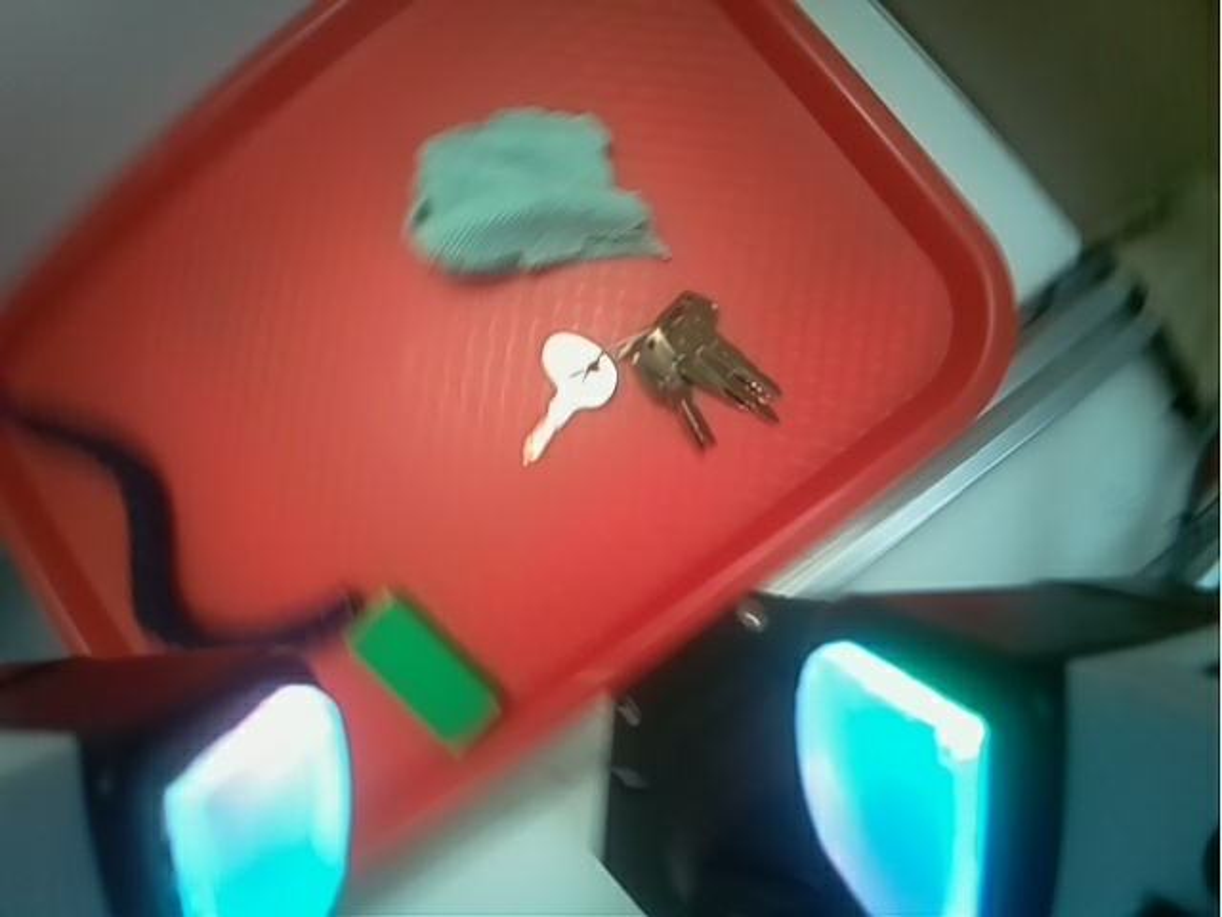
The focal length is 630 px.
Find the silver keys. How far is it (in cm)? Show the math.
Pixel: (659, 377)
Edges: (671, 404), (737, 349)
Size in the image = sqrt((737 - 671)**2 + (404 - 349)**2) = 86 px
Actual size ~ 3.5 cm
Depth = focal length * actual size / size in the image = 630 * 3.5 / 86 = 25.6 cm
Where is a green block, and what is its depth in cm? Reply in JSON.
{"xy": [424, 663], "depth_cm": 26.0}
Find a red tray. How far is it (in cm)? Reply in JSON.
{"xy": [228, 363], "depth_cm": 27.9}
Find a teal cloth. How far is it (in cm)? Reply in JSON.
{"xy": [520, 193], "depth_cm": 26.1}
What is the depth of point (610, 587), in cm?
26.2
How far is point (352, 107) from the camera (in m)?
0.28
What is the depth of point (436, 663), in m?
0.26
